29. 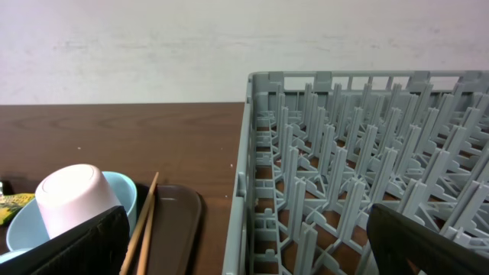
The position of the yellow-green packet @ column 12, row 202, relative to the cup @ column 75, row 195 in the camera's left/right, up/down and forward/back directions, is 141 mm to the left, 29 mm down and 89 mm forward.
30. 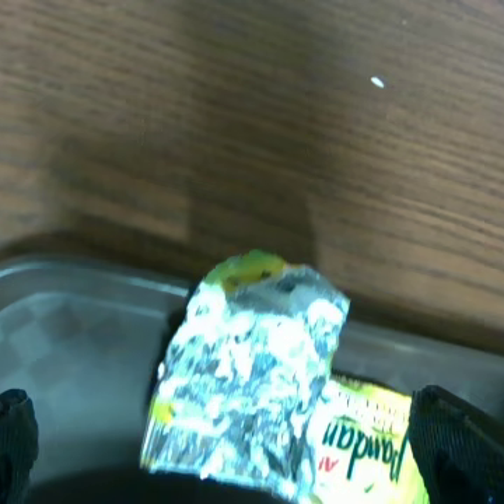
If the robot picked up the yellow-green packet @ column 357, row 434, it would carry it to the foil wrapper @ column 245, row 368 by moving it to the left in the frame.
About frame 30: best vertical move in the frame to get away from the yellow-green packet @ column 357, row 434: up
